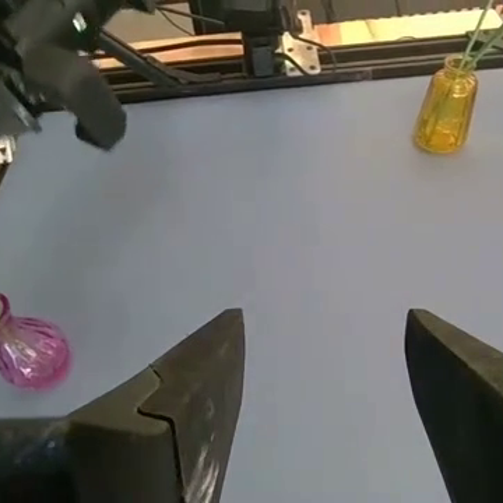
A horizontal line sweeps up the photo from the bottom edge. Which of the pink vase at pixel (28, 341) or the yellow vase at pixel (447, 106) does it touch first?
the pink vase
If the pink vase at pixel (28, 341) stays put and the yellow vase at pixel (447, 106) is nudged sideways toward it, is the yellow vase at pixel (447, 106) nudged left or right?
left
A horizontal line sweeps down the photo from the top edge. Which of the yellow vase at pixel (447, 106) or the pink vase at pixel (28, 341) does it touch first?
the yellow vase
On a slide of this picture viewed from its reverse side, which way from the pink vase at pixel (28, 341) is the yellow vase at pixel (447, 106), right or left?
left
